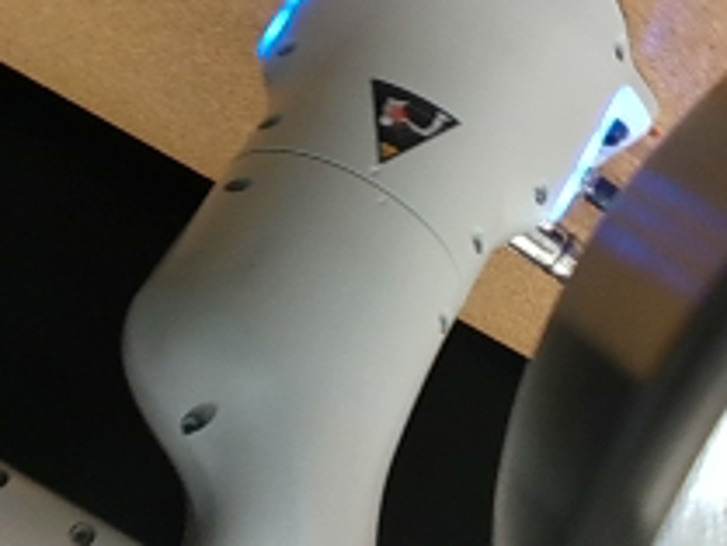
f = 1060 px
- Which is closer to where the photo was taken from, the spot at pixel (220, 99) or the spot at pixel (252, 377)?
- the spot at pixel (252, 377)
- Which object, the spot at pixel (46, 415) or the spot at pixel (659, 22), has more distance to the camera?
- the spot at pixel (46, 415)
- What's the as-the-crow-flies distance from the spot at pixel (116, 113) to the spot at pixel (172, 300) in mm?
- 396mm
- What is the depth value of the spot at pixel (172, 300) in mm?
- 368mm
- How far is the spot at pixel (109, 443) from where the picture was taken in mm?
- 698mm
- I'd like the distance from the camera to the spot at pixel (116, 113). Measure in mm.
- 732mm
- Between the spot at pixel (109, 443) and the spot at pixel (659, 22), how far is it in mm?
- 440mm
